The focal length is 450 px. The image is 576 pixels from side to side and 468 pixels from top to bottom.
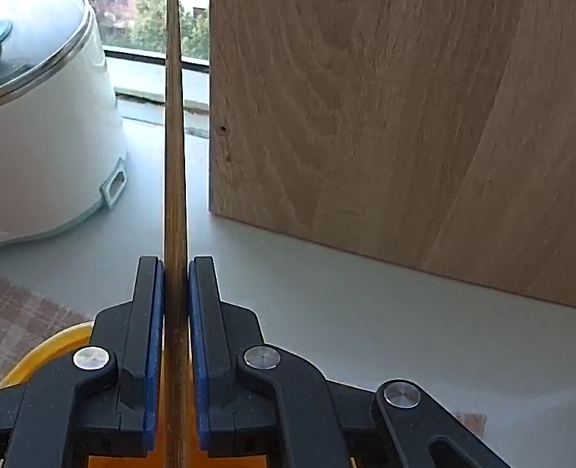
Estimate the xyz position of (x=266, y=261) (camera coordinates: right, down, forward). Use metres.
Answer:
(-0.016, 0.020, 0.339)

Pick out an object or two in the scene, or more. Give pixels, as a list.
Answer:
- single wooden chopstick (175, 134)

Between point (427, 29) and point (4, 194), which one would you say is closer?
point (427, 29)

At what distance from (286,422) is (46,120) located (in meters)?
0.251

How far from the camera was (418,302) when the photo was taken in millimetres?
331

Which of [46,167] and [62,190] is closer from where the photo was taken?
[46,167]

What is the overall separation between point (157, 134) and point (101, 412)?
14.36 inches

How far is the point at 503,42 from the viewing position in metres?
0.207

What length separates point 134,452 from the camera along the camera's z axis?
0.070 metres

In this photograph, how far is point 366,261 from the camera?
34.5 cm

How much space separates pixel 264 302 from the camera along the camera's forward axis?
1.049 ft

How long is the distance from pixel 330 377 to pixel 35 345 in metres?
0.203

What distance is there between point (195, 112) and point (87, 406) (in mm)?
377

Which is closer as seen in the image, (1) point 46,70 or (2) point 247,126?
(1) point 46,70

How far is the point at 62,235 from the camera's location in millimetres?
330

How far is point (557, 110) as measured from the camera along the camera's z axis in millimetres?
224

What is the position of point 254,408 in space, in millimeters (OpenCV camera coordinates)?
(-5, 32, 77)

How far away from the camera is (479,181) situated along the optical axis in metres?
0.273
